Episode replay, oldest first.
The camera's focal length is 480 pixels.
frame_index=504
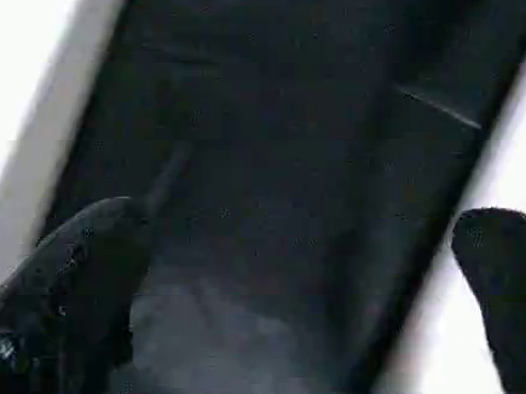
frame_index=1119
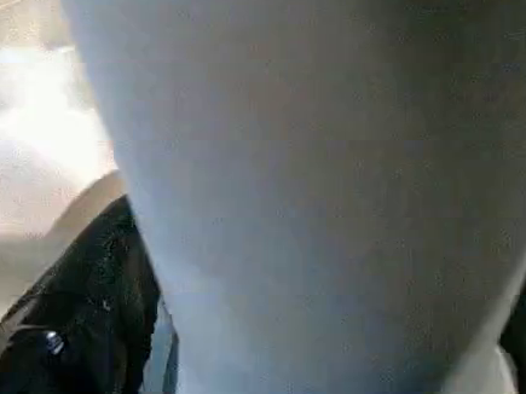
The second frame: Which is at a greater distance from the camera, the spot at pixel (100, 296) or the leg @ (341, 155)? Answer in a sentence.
The spot at pixel (100, 296) is farther.

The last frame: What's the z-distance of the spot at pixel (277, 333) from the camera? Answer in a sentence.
It's about 6.3 cm away.

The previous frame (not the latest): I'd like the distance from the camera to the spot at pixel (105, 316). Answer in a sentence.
It's 8.1 cm away.

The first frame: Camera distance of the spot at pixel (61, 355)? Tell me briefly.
Estimated at 6.8 cm.

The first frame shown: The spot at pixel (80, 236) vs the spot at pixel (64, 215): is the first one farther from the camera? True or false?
false

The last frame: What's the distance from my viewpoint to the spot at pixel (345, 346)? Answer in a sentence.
Its depth is about 6.3 cm.

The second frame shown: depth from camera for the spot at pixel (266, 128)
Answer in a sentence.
I'd estimate 4.6 cm.

